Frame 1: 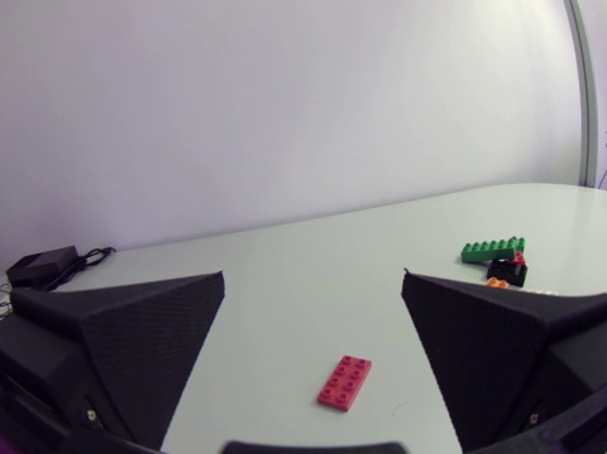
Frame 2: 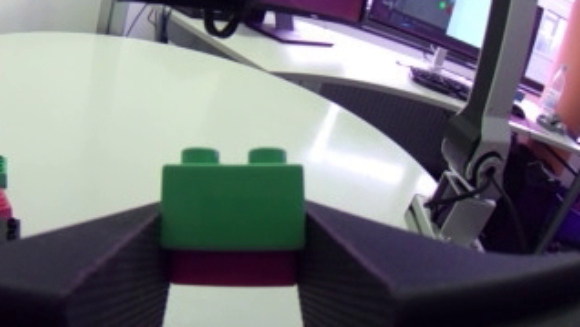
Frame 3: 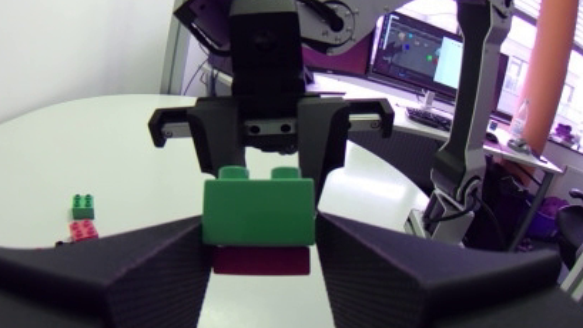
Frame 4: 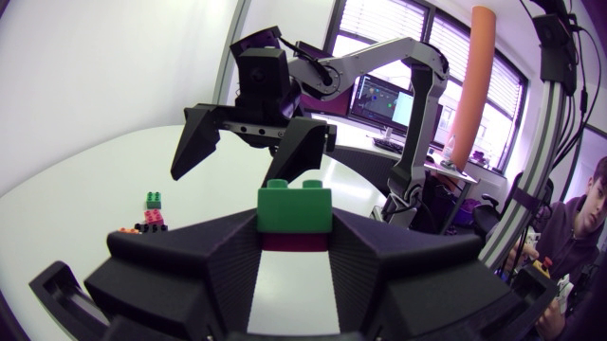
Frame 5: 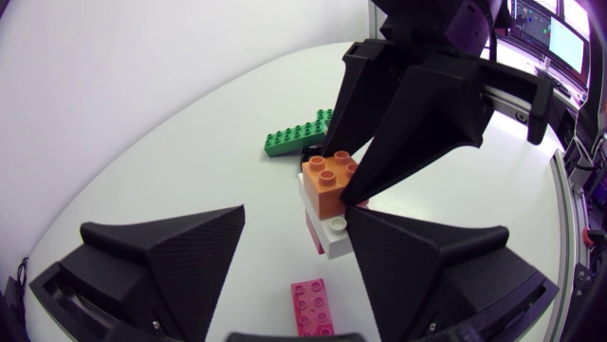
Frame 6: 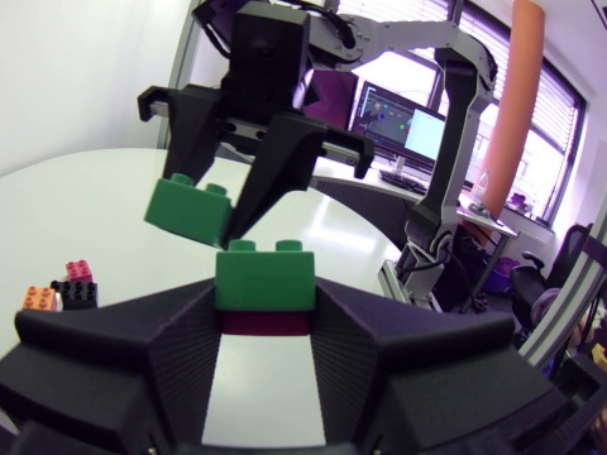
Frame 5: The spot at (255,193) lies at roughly 11.2 in from the camera.
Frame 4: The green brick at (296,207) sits 3.7 in from the camera.
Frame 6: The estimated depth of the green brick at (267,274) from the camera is 3.6 in.
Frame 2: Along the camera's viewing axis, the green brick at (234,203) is 3.6 in out.
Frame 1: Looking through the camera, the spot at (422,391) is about 9.0 in away.
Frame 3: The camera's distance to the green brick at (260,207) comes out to 3.5 in.
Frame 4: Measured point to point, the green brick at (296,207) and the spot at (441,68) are 18.9 in apart.
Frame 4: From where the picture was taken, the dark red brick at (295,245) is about 3.8 in away.
